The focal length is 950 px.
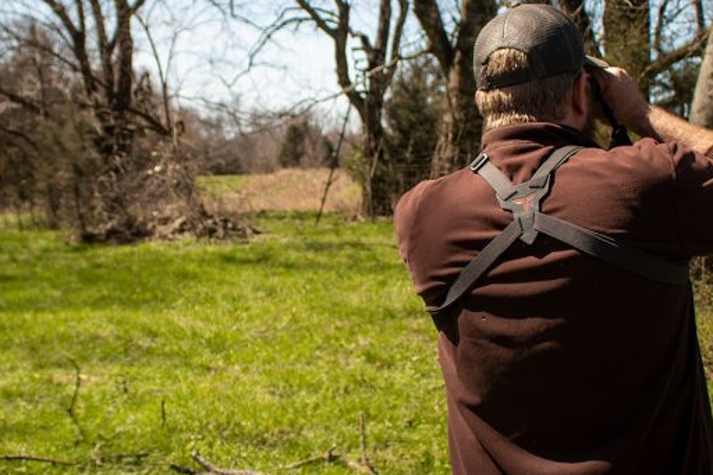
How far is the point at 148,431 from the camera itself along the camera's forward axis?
6.06 meters

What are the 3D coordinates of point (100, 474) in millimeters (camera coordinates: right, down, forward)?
(-1475, 1365, 5455)

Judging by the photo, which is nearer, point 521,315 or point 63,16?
point 521,315

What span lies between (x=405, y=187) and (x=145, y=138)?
8197mm

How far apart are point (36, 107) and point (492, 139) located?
59.9 ft

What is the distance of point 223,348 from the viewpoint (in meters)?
8.23

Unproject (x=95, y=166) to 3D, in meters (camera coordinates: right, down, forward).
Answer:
(-4.68, -1.27, 16.84)

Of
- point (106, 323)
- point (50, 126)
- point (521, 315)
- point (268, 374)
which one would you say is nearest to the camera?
point (521, 315)

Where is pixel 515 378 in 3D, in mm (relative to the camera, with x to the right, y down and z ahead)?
(325, 287, 1970)

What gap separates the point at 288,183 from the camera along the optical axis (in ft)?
55.1

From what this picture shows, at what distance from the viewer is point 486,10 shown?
36.6 feet

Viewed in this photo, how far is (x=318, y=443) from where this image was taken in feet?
19.4

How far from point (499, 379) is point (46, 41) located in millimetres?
18953

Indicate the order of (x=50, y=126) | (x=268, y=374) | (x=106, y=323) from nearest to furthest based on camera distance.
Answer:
(x=268, y=374)
(x=106, y=323)
(x=50, y=126)

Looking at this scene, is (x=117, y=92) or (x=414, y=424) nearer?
(x=414, y=424)

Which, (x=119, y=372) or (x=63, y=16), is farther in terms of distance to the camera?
(x=63, y=16)

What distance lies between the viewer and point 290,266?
12.1 meters

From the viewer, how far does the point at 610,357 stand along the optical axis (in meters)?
1.91

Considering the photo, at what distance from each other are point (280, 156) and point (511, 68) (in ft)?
38.6

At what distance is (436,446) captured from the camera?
19.3 ft

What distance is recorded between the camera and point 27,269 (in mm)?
12807

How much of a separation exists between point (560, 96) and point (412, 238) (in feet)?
1.47

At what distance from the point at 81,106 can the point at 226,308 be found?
942cm
